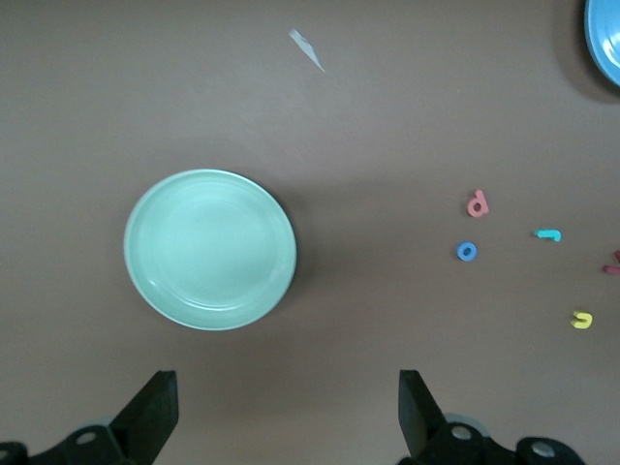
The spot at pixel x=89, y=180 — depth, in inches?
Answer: 17.3 inches
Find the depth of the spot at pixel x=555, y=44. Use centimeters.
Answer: 44.0 centimeters
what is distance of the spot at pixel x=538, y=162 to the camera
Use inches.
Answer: 18.6 inches
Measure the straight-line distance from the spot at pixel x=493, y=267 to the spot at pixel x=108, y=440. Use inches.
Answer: 19.6 inches
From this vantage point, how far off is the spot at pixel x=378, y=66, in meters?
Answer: 0.432 meters
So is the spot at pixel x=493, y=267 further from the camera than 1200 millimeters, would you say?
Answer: no
